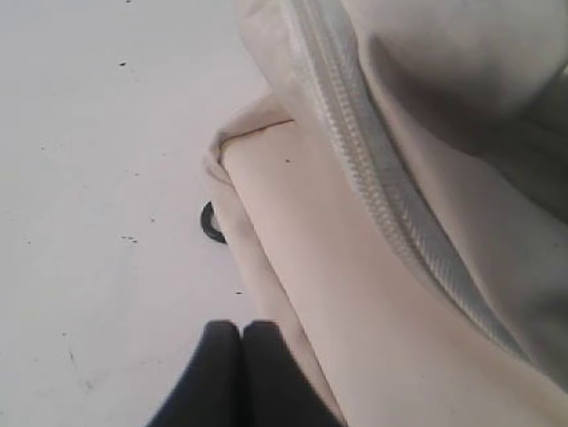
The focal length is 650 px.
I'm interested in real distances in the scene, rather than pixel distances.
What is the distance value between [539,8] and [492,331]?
0.069 meters

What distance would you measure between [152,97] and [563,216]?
0.282 m

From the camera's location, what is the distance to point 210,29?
452mm

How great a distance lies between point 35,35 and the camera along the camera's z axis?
1.481 ft

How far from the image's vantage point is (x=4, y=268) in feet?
0.985

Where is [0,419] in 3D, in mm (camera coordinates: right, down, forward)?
(-108, 78, 245)

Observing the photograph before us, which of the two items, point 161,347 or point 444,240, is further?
point 161,347

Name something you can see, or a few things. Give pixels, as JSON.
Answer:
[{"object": "small dark ring", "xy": [210, 225]}]

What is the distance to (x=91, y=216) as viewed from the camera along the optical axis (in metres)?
0.326

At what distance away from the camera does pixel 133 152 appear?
1.188 feet

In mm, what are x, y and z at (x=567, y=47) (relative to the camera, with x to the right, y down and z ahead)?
(56, -33, 136)

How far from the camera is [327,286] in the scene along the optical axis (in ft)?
0.969

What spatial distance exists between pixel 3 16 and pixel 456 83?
428 millimetres

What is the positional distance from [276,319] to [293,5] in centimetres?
16.0

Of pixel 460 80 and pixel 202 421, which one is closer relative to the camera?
pixel 202 421

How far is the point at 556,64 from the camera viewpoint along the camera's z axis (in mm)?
136

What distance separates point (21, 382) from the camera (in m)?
0.257

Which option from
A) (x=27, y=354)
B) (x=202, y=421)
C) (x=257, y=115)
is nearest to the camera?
(x=202, y=421)
